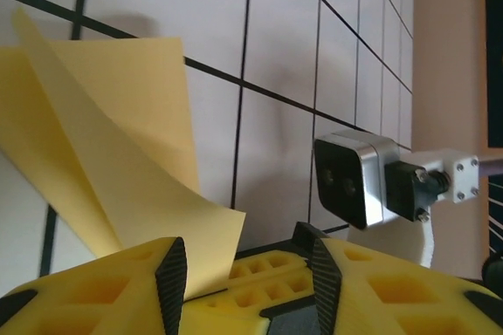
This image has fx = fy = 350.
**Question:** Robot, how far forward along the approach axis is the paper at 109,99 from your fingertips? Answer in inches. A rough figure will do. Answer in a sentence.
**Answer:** In the gripper's forward direction, the gap from the tips to the paper at 109,99 measures 2in.

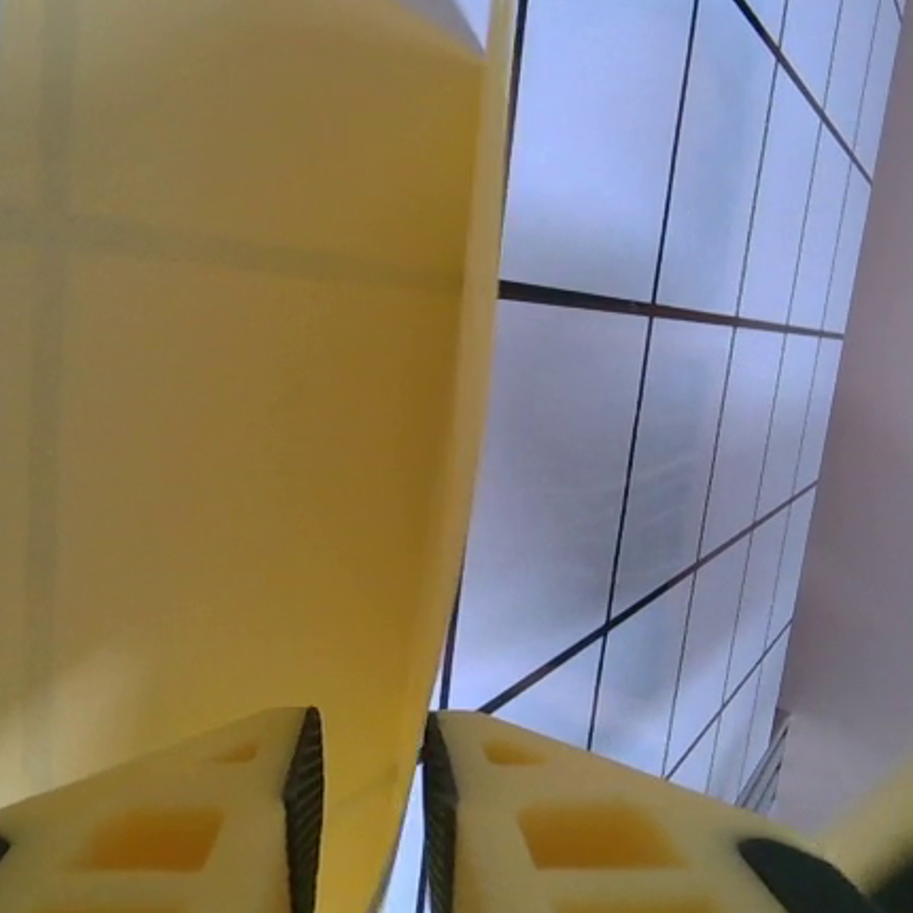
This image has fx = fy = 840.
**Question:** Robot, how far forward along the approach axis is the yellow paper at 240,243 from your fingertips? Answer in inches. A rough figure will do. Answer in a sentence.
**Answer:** In the gripper's forward direction, the gap from the tips to the yellow paper at 240,243 measures 2in.

